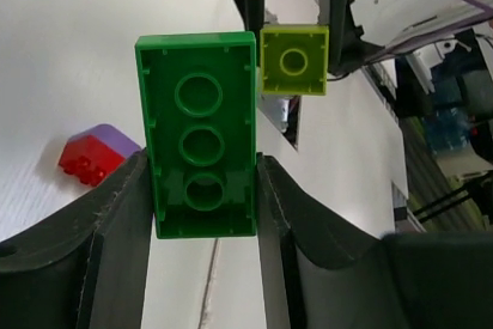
toward the long dark green lego @ [195, 77], the camera-relative depth direction for the yellow-green brick @ [294, 49]: closer
The yellow-green brick @ [294, 49] lies, in relation to the long dark green lego @ [195, 77], on the right side of it in the image.
